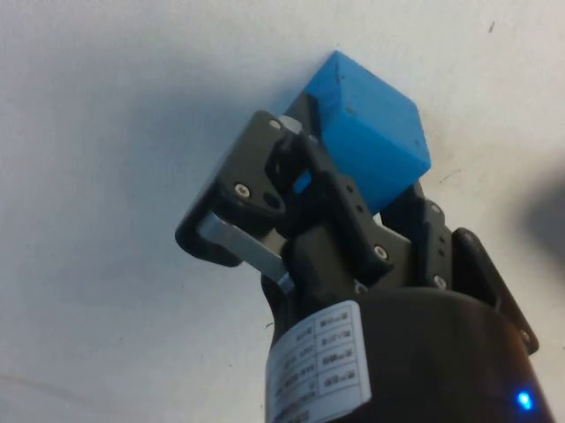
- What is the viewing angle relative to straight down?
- around 43°
